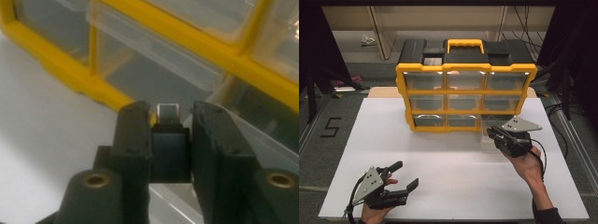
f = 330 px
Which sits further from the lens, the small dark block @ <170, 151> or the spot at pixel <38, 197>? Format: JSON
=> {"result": "spot at pixel <38, 197>"}
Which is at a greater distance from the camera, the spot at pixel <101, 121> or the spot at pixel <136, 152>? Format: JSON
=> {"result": "spot at pixel <101, 121>"}
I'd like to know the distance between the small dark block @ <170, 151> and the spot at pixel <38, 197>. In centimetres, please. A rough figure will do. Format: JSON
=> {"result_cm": 19}
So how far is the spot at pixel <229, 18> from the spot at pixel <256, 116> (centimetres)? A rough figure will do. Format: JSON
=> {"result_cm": 7}
